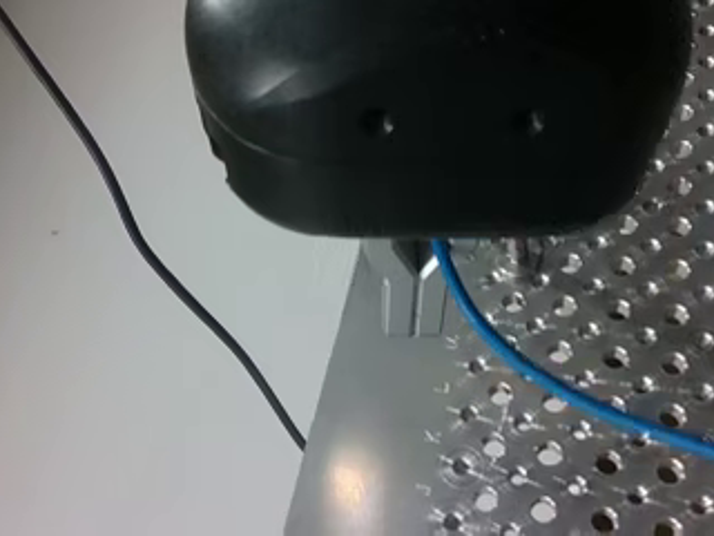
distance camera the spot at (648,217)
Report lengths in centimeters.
It's about 27.9 centimeters away.
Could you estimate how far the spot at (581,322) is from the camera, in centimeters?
26.4 centimeters.
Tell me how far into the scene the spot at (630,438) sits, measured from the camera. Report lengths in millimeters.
Close to 238 millimeters.
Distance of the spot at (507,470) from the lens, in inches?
Somewhere near 9.6 inches.
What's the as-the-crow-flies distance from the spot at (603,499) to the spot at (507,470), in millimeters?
It's about 33 millimeters.
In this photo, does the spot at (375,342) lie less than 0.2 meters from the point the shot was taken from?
no
